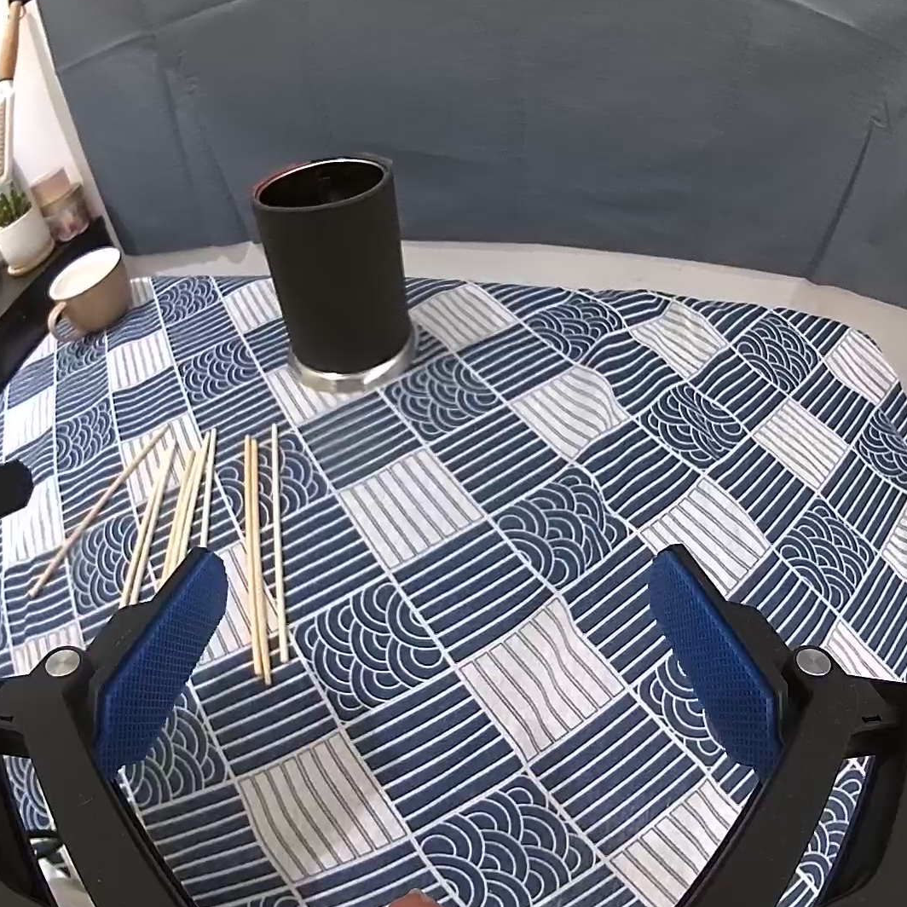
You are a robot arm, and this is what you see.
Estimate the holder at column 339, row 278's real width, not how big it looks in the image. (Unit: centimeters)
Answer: about 9.9 cm
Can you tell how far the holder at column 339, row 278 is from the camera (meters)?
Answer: about 0.362 m
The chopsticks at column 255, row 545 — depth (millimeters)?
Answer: about 330 mm
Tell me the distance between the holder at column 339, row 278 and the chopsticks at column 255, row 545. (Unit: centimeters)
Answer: about 19.5 cm
